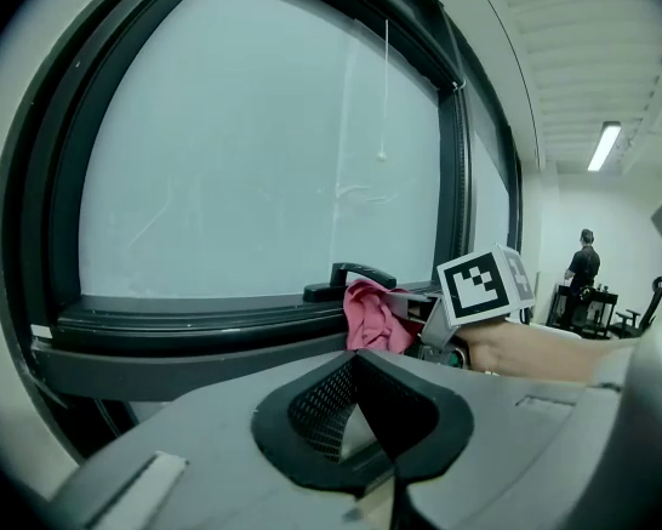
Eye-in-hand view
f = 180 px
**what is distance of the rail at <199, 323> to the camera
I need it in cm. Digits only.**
18.6

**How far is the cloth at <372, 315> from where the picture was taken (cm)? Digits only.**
27.6

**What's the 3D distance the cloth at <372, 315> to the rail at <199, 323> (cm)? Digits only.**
23.4

